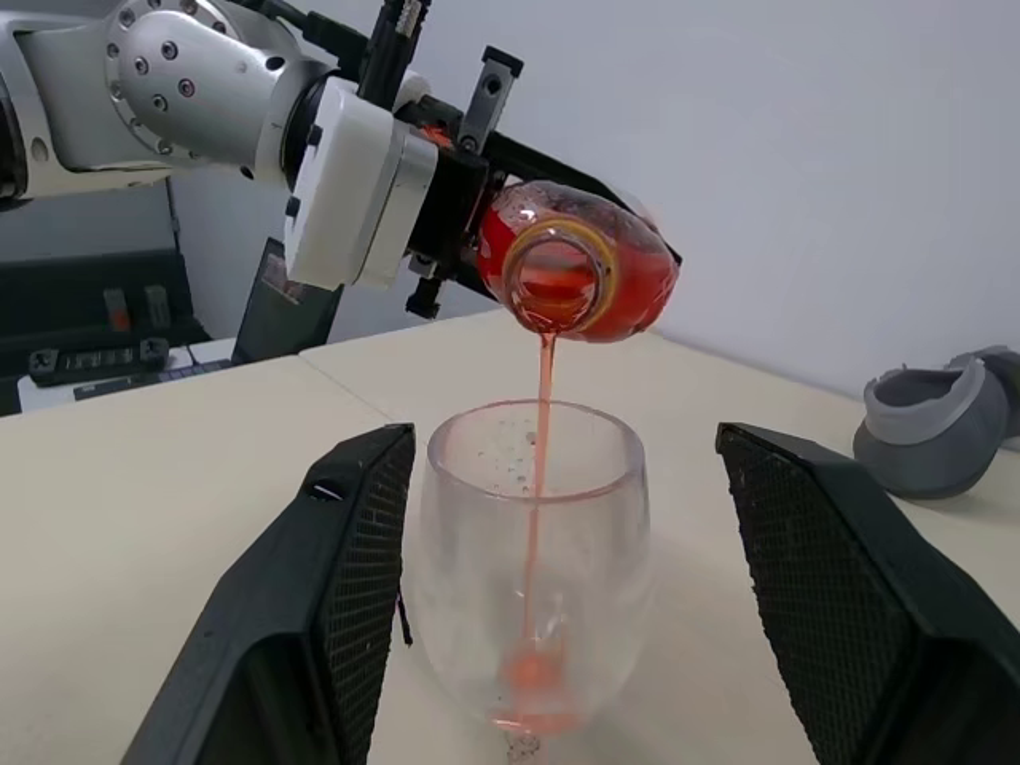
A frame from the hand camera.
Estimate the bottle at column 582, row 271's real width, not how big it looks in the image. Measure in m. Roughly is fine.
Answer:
0.04 m, roughly.
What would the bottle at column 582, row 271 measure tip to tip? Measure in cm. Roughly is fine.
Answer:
Looks like 6 cm.
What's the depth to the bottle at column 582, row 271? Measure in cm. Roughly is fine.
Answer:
Looks like 17 cm.
